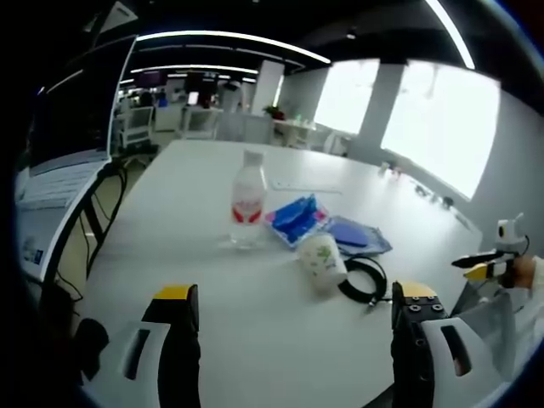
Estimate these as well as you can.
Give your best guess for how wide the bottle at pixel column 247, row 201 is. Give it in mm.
Looks like 49 millimetres.
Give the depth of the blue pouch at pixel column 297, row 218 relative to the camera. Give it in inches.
Its depth is about 15.1 inches.
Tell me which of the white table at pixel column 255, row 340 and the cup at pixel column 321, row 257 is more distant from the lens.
The cup, it's more distant.
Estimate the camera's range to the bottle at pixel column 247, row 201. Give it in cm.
The camera is 26.4 centimetres from the bottle at pixel column 247, row 201.
